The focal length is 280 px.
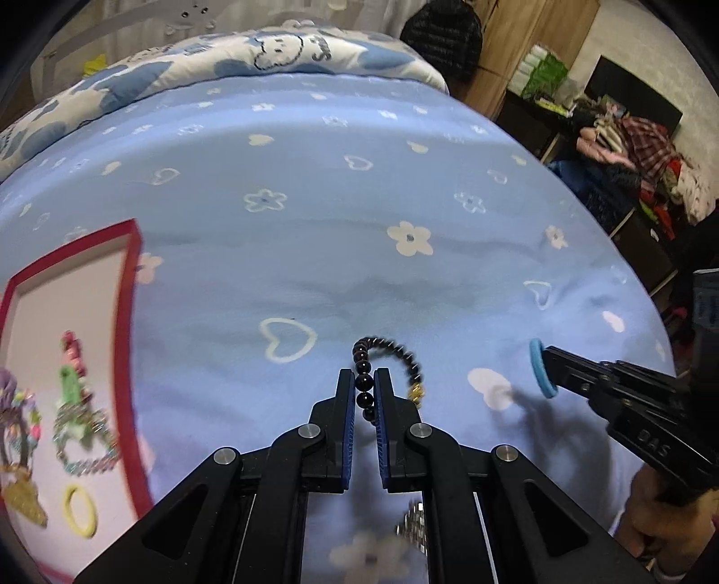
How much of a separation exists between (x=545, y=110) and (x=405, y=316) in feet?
5.79

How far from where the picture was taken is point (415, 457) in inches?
2.76

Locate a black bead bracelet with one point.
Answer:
(399,351)

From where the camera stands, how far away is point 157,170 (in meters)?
0.24

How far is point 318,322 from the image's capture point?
0.582 ft

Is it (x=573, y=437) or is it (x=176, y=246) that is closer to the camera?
(x=573, y=437)

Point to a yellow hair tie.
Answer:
[79,510]

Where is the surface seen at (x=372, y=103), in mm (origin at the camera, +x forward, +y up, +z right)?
(479, 443, 18)

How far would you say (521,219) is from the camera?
0.31 meters

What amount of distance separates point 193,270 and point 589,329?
37.2 cm

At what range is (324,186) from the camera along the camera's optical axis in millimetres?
262

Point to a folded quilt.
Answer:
(225, 59)

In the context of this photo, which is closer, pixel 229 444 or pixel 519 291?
pixel 229 444

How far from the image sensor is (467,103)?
1.52 metres

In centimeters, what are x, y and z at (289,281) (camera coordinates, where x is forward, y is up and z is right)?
(19.1, 1.9, -5.3)

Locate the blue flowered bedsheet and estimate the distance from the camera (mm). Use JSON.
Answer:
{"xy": [360, 202], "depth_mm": 257}

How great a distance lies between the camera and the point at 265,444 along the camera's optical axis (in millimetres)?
126

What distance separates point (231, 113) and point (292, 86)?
23.6 centimetres

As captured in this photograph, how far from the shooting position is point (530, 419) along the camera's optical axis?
15.6 centimetres

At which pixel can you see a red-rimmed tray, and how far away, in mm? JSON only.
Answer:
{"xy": [128, 315], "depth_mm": 143}

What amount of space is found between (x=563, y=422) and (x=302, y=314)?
8.19 inches
